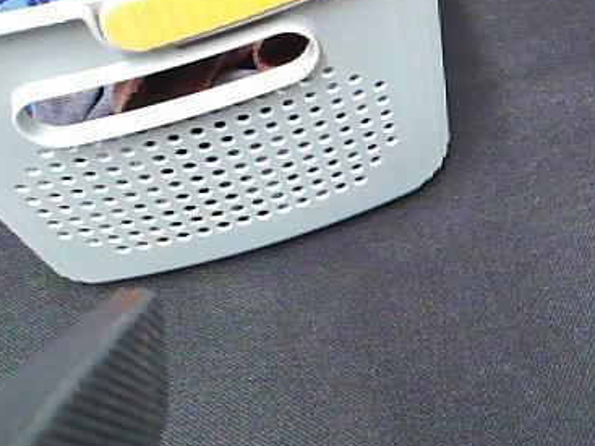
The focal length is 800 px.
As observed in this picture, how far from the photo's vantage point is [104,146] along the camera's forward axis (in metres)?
0.354

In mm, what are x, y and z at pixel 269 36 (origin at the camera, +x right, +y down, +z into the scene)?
(-11, -73, 310)

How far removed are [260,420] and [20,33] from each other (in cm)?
20.3

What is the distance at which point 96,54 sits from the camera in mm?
308

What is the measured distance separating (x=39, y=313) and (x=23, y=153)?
129 millimetres

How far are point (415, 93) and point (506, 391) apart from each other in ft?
0.470

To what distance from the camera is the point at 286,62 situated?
34.6 cm

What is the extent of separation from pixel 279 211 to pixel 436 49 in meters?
0.114

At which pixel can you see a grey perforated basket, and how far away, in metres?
(235, 161), 0.371 metres

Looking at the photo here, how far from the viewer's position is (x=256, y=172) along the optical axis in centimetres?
38.1

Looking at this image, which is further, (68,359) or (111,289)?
(111,289)

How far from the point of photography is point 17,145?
0.349 metres

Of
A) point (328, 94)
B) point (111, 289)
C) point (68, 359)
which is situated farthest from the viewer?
point (111, 289)

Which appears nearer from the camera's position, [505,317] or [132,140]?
[132,140]

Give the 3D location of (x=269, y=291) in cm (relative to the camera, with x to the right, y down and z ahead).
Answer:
(-1.4, 3.5, 42.7)

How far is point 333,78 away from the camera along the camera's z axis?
1.120ft

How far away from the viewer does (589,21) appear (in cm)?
47.7

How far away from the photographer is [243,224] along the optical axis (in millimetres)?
414
